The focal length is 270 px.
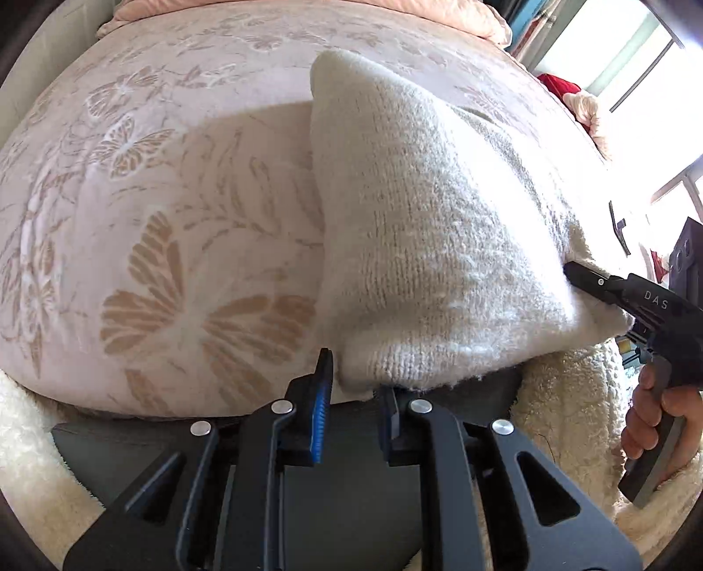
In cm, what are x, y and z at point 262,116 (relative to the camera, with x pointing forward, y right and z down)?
(20.8, -8.2, -15.9)

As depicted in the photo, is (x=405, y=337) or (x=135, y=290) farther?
(x=135, y=290)

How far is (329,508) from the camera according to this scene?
14.1cm

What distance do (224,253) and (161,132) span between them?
0.162 metres

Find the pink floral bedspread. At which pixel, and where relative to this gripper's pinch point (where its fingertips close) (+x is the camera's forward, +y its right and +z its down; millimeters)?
[176, 211], offset (26, -122, -87)

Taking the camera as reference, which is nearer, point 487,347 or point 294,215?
point 487,347

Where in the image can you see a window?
[633,62]

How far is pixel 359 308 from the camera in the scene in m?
0.106

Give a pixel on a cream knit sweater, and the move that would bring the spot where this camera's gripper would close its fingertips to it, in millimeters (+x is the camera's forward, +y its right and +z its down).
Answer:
(422,229), offset (-27, 29, -57)

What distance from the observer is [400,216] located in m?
0.106

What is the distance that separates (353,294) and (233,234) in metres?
0.102

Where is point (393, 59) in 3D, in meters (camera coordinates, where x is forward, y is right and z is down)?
(0.334, 0.072, -0.382)

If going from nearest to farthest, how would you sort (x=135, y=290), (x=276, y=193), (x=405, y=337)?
(x=405, y=337) → (x=135, y=290) → (x=276, y=193)

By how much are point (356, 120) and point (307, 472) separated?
218 millimetres

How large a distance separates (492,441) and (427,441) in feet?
0.062

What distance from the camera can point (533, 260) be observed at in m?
0.118

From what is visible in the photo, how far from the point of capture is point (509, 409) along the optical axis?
0.198 meters

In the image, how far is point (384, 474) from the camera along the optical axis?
158 mm

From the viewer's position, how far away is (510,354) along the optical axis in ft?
0.363

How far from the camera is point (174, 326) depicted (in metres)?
0.137
